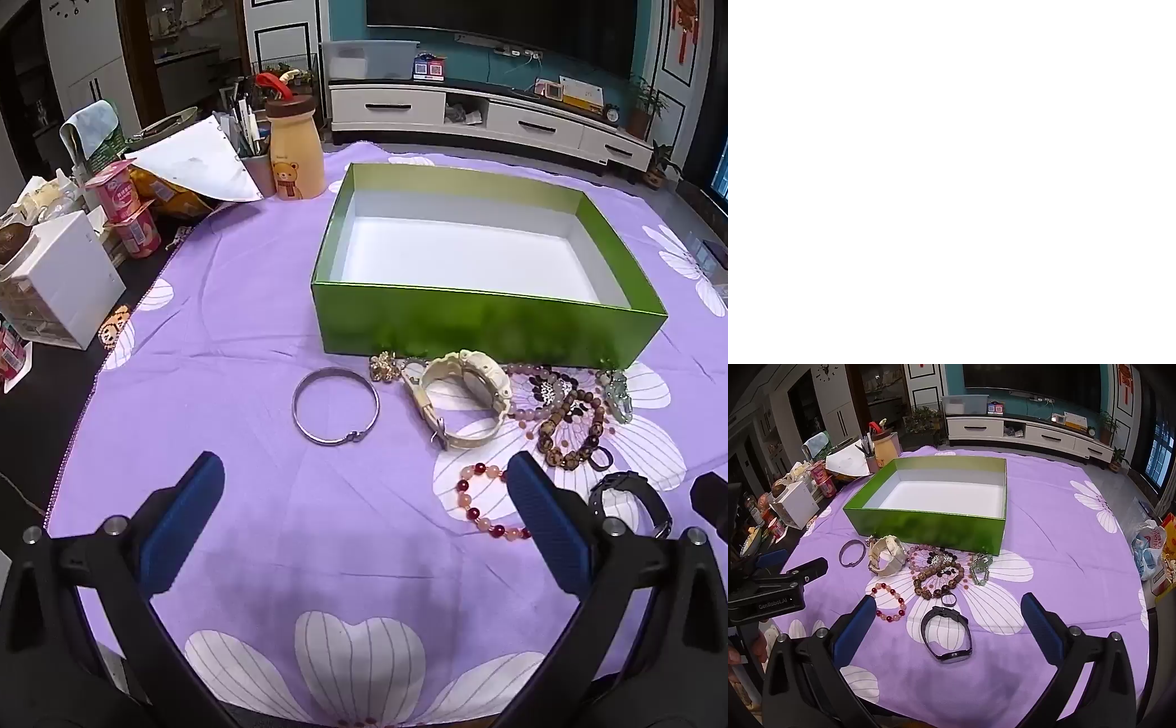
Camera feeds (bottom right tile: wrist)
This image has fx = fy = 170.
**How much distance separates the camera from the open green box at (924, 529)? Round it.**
It's roughly 25 centimetres from the lens.

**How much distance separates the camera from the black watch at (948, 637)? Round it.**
It's roughly 19 centimetres from the lens.

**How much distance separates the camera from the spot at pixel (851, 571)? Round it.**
It's roughly 27 centimetres from the lens.

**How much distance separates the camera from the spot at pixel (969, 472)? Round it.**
It's roughly 37 centimetres from the lens.

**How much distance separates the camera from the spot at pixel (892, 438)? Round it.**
It's roughly 52 centimetres from the lens.

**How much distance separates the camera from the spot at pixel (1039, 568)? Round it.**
It's roughly 24 centimetres from the lens.

